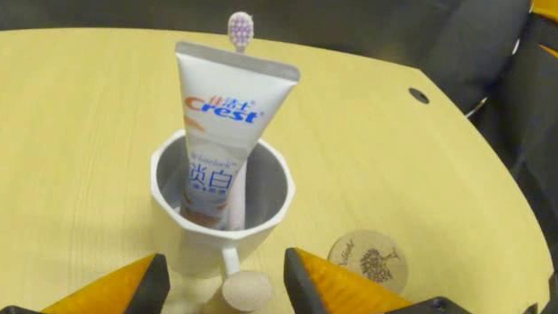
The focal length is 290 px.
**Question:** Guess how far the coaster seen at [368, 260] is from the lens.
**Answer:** 0.278 m

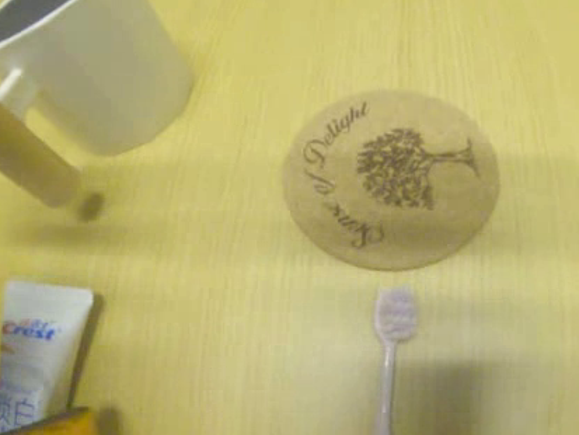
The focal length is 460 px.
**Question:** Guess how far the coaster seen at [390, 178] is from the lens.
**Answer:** 0.175 m

